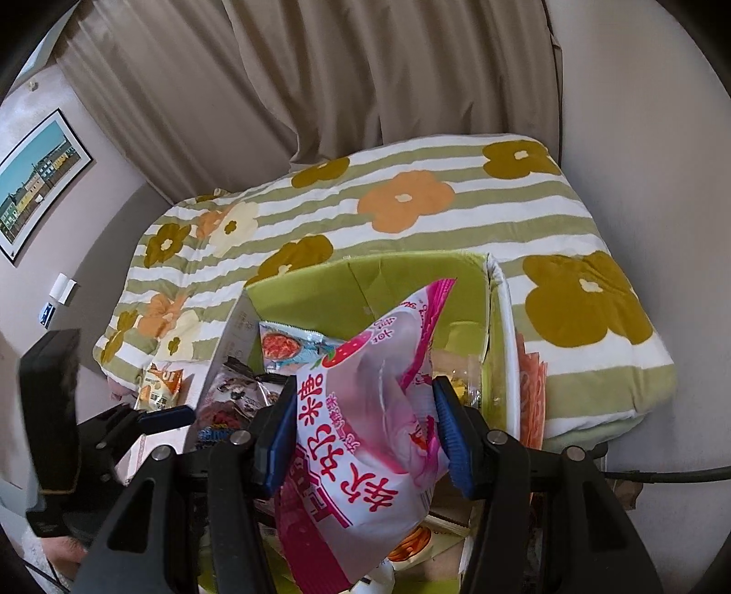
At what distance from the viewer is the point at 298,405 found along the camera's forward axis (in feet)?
0.308

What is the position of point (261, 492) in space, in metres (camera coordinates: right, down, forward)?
(-0.030, 0.052, 0.064)

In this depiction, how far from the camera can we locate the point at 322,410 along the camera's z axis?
0.289 ft

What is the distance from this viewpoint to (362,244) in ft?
2.404

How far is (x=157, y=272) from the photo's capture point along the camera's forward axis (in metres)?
1.006

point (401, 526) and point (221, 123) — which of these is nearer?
point (401, 526)

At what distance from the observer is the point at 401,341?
0.348 ft

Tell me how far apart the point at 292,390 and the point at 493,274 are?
0.163 metres

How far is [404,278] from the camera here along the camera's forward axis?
244 mm

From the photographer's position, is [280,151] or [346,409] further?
[280,151]

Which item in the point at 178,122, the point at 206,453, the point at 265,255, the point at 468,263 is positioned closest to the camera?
the point at 206,453

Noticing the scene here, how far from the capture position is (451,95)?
0.848 m

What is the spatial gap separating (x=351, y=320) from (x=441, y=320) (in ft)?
0.309

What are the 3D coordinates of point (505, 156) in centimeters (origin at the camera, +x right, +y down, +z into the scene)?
(44.4, -50.2, 73.0)

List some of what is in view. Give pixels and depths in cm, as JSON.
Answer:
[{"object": "pink strawberry snack bag", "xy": [365, 437], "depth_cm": 8.2}, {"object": "box", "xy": [365, 283], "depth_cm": 26.0}, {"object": "striped flowered blanket", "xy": [411, 206], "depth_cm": 74.3}]

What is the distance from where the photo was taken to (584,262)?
17.28 inches

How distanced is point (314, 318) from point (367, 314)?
0.057m

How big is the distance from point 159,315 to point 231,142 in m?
0.932
